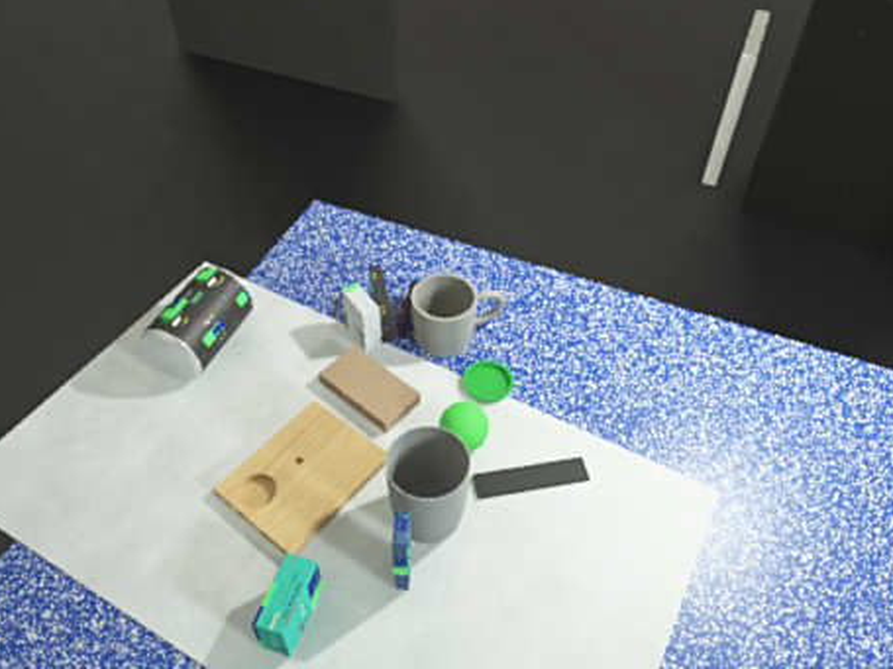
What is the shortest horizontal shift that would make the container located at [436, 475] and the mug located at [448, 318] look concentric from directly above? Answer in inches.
8.9 inches

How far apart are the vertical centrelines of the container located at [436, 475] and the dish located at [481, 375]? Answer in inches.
6.5 inches

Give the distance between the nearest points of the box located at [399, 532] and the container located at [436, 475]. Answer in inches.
0.4 inches

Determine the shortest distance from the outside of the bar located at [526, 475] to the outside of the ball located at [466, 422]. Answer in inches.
0.8 inches

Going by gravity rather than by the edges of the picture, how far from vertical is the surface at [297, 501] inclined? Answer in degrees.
90 degrees

